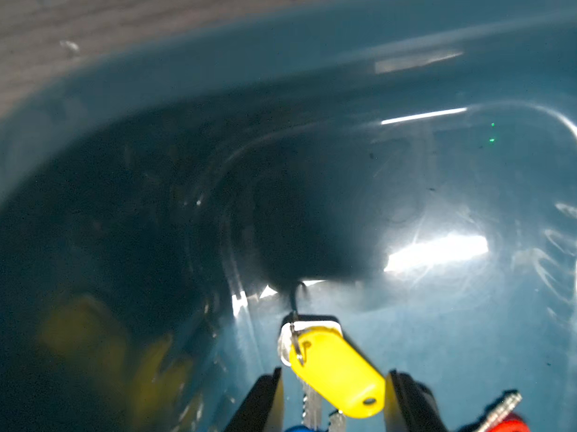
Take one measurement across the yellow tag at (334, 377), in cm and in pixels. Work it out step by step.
Physical size ≈ 2.1 cm
Opposite edges: (320, 394), (357, 352)
Size in pixels = √((357 - 320)² + (394 - 352)²) = 56 px
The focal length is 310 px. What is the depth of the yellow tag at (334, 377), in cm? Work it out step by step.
Depth = focal length × physical size / size in pixels = 310 × 2.1 / 56 = 11.6 cm
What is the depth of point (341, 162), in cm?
9.6
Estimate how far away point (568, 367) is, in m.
0.125
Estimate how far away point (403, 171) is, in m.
0.097
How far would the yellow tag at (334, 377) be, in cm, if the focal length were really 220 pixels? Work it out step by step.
Depth = focal length × physical size / size in pixels = 220 × 2.1 / 56 = 8.2 cm
